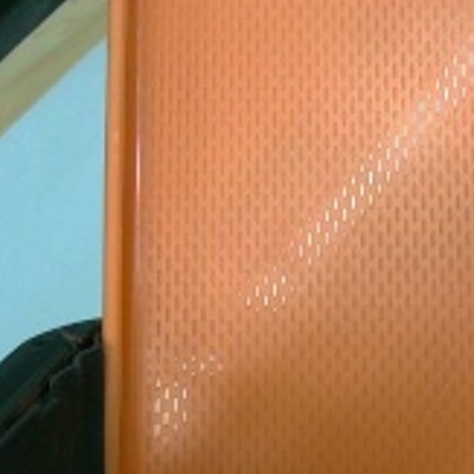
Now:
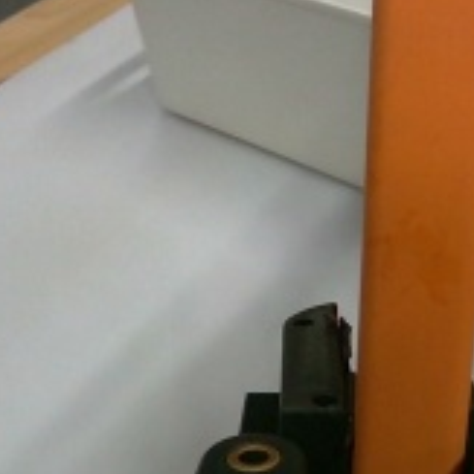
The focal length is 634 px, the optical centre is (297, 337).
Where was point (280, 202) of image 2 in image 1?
hidden
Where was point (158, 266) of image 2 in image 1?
hidden
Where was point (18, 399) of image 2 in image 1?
hidden
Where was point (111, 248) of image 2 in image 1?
hidden
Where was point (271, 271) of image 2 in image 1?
hidden
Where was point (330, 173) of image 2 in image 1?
out of view
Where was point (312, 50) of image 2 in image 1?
out of view
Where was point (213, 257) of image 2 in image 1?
hidden
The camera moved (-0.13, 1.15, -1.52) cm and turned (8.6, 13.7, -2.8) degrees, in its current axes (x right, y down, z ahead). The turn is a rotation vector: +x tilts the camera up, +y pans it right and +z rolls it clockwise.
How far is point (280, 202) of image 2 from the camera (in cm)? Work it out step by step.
Match in image 1: hidden, so can't triangulate
Depth ≈ 32.5 cm
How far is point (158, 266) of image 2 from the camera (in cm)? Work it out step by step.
Match in image 1: hidden, so can't triangulate
Depth ≈ 30.0 cm
